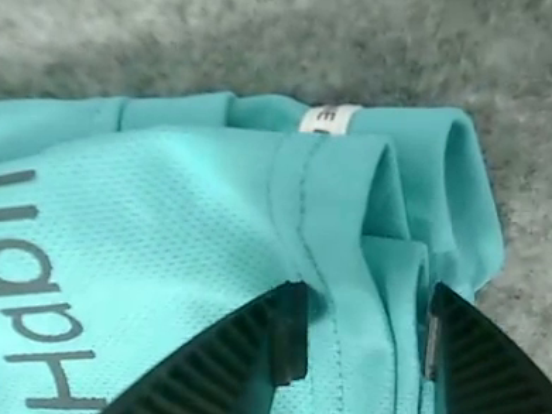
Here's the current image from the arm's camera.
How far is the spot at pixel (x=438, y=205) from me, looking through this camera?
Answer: 0.122 meters
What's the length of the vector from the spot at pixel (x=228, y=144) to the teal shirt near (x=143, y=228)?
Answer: 0.023 meters
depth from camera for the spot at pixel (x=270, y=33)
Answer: 0.128 meters
